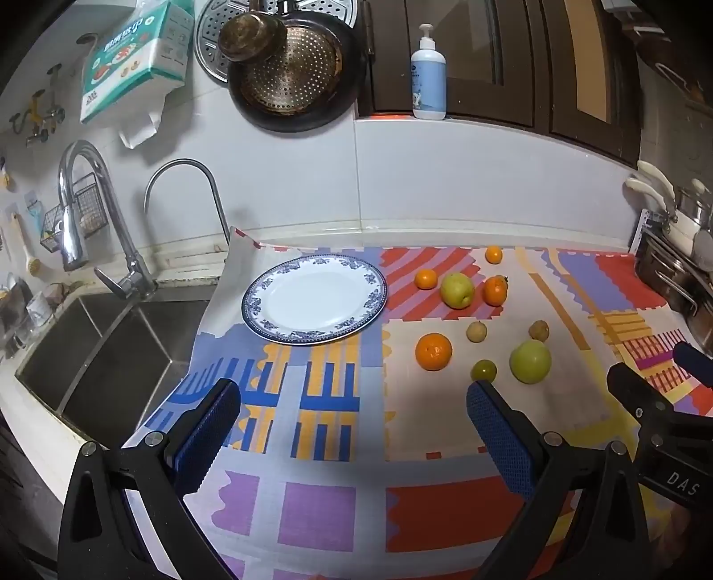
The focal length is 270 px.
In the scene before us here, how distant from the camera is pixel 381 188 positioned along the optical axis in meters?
0.450

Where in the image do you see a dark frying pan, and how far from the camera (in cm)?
[294,72], 28.9 cm

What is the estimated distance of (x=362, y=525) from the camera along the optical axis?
0.551ft

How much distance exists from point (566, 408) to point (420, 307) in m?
0.241

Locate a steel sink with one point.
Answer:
(103, 353)

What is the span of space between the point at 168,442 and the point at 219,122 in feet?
1.688

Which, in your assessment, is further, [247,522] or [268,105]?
[268,105]

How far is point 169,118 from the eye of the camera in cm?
35.1

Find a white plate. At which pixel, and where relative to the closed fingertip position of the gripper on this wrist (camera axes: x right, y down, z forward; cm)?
[314, 298], offset (-5.8, -4.2, 27.8)

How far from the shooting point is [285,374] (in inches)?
11.84

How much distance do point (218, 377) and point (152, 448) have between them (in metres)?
0.265

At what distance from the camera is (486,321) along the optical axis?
34.5 cm

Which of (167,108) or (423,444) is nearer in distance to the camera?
(423,444)

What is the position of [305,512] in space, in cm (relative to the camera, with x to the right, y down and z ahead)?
(-4.0, 17.5, 17.8)

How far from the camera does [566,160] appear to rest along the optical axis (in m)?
0.360

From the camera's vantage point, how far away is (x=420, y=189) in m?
0.446

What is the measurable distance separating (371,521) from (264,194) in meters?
0.513

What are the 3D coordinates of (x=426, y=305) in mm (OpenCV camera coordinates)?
(105, 3, 382)

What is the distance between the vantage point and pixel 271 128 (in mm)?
372

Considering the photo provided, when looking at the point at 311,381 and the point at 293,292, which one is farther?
the point at 293,292
